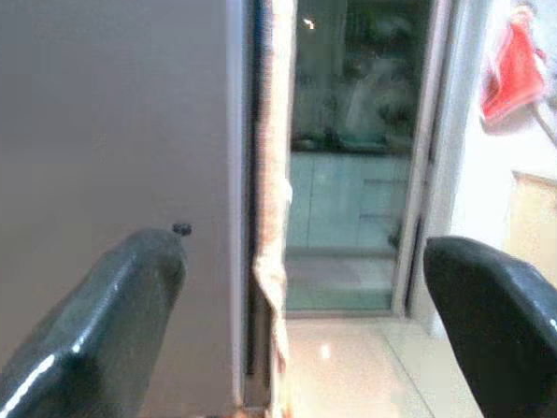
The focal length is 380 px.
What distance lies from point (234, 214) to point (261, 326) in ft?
0.394

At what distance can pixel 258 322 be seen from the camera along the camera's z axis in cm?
37.3

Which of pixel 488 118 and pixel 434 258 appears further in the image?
pixel 488 118

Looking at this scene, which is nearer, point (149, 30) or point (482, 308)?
point (482, 308)

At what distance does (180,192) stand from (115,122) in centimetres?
7.4

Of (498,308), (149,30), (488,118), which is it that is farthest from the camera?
(488,118)

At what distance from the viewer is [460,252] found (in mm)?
85

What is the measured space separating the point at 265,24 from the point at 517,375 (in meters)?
0.282

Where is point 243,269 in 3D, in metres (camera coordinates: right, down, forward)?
(-0.033, 0.056, 0.351)

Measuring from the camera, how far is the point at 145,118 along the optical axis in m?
0.297

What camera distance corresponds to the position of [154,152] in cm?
30.7

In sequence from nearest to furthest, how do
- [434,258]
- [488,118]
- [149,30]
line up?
[434,258] → [149,30] → [488,118]

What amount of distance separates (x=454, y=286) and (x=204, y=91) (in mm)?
255

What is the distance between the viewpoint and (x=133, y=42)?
10.95 inches

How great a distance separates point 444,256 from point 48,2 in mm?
308

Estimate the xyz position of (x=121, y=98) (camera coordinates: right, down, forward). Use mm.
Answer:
(-121, -85, 290)

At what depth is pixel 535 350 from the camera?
0.063m

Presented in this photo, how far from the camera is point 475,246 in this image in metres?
0.085

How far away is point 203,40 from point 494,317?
0.274 metres

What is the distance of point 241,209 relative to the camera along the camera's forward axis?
0.332 metres

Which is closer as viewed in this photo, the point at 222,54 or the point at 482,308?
the point at 482,308

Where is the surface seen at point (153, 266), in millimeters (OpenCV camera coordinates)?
(-26, 12, 79)

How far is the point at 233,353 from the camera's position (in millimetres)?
382
